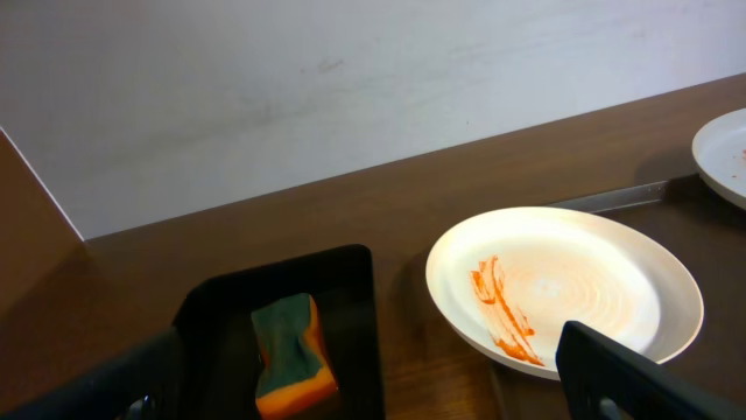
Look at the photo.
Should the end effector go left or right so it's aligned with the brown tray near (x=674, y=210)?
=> Right.
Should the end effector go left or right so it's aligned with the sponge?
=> Left.
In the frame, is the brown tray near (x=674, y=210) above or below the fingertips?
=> Above.
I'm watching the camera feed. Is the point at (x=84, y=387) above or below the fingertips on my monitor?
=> Below.
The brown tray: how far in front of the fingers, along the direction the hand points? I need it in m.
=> Approx. 0.250 m.
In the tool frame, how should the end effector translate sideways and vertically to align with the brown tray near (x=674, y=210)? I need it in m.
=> Right 0.286 m, down 0.084 m.
